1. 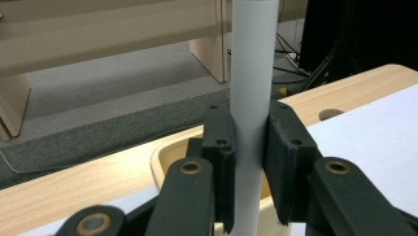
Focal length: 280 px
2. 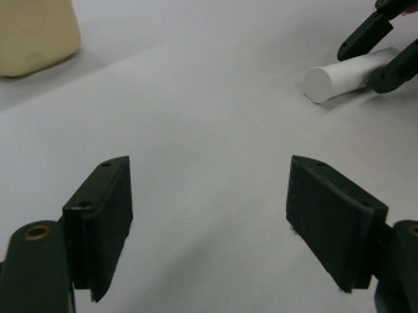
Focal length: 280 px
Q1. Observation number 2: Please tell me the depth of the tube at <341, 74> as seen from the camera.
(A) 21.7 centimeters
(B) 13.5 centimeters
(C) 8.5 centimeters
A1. (A)

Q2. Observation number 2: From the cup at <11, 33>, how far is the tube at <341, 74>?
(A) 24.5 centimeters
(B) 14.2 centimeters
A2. (A)

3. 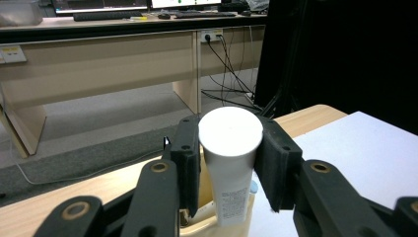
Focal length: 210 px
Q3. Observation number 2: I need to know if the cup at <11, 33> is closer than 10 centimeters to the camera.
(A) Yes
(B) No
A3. (B)

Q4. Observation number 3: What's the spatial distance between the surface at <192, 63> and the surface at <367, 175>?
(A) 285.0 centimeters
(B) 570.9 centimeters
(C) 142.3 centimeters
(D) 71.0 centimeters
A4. (C)

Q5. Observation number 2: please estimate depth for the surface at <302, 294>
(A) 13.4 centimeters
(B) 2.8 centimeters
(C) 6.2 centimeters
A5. (A)

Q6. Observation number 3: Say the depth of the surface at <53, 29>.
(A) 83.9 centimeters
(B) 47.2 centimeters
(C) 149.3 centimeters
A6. (A)

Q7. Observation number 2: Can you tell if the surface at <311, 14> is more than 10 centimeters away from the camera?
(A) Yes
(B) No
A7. (A)

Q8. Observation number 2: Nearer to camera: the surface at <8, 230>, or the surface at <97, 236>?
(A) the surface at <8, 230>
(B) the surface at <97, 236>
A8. (B)

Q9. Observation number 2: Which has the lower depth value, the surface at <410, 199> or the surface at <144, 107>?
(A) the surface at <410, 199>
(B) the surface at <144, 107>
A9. (A)

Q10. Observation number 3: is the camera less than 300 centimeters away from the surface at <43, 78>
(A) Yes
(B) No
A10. (A)

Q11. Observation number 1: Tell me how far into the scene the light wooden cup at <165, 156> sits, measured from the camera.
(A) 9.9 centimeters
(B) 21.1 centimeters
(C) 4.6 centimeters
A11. (B)

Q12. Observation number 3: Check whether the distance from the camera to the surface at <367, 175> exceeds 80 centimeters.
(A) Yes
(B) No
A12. (B)

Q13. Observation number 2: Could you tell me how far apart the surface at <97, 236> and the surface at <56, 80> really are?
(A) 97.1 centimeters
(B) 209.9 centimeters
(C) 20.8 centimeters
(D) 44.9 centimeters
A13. (C)

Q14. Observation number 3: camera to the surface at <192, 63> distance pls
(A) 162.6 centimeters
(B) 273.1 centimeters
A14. (A)

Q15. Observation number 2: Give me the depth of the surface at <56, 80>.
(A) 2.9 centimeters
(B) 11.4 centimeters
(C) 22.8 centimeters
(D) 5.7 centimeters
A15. (C)

